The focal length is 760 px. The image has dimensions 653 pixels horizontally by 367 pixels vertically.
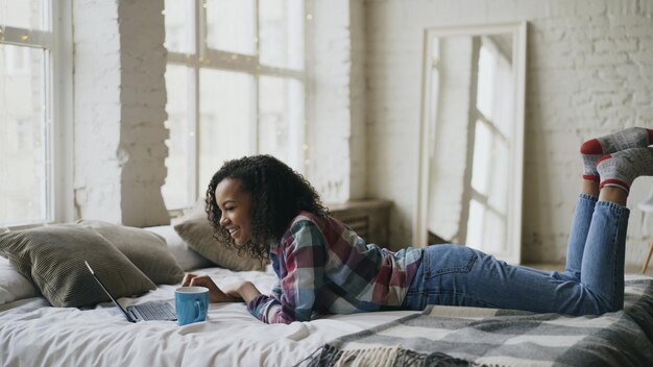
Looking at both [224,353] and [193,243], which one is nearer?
[224,353]

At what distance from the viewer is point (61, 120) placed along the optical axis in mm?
3998

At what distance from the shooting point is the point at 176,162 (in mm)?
4727

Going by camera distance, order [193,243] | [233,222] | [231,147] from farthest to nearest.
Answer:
[231,147] → [193,243] → [233,222]

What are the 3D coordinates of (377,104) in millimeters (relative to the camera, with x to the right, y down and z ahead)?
(406, -632, 6113)

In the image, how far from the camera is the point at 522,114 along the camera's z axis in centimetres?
543

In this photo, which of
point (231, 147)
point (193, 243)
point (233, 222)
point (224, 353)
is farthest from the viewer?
point (231, 147)

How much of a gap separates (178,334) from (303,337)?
36 centimetres

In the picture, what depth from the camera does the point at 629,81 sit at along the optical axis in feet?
17.1

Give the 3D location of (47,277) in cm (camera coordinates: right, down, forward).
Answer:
(-98, 33, 266)

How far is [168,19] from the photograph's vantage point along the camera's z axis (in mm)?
4648

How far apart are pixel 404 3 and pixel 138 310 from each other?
4.07 metres

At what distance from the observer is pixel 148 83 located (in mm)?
4066

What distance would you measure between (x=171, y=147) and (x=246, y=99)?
0.79 metres

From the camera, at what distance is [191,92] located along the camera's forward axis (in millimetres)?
4793

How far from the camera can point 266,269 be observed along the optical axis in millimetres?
3664

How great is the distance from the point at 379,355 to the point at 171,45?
10.8 ft

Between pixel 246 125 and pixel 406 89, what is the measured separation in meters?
1.40

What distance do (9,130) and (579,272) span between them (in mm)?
2731

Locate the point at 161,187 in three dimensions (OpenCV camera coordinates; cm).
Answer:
(-92, 2, 423)

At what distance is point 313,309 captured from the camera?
234 cm

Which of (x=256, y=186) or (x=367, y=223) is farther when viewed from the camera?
(x=367, y=223)
